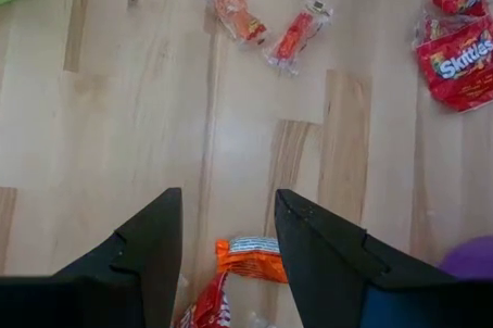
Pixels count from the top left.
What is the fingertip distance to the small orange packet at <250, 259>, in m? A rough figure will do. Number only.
0.17
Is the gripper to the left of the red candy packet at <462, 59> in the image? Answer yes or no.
Yes.
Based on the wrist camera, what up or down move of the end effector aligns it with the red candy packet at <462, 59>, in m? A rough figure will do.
0.02 up
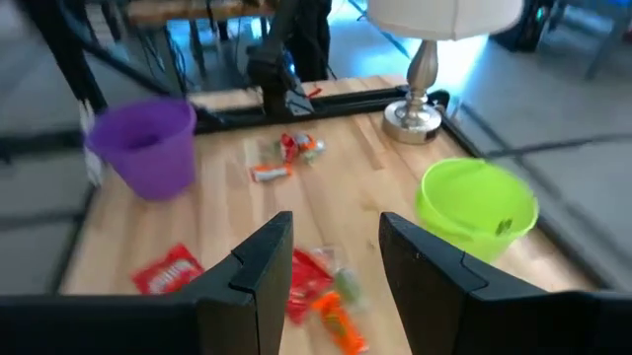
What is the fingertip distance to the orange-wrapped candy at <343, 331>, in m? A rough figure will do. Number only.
0.33
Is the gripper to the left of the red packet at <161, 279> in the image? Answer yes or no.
No.
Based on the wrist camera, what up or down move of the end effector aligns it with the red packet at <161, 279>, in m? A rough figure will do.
0.24 down
